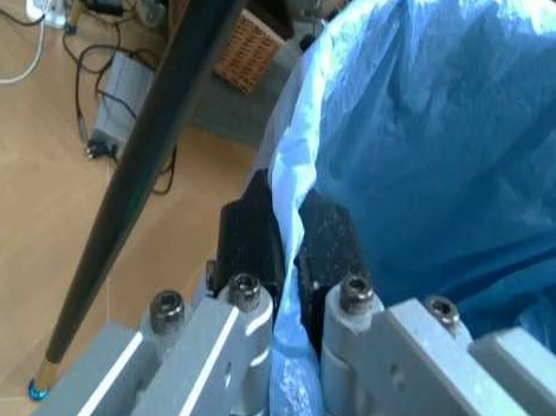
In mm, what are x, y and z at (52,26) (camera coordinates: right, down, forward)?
(-640, -387, 1019)

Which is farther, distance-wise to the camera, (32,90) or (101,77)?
(101,77)

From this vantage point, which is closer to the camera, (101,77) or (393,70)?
(393,70)

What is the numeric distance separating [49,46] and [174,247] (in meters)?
0.547

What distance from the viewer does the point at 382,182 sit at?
0.706ft

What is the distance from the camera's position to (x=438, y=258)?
0.246 meters

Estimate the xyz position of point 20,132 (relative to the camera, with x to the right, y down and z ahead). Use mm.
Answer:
(-595, -130, 829)

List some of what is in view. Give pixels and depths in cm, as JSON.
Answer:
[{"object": "trash bin", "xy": [461, 145], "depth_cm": 20.6}]

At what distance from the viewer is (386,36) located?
155 mm

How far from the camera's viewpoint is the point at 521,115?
0.197 m

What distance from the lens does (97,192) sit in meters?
0.883

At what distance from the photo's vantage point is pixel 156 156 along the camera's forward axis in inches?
16.37

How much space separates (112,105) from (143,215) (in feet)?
0.789

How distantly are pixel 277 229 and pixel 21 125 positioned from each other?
3.134 ft

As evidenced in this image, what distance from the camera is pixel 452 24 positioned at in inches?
6.49

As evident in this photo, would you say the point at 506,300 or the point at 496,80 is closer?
the point at 496,80

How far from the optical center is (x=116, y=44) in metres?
1.140

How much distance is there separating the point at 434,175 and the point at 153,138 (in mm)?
292
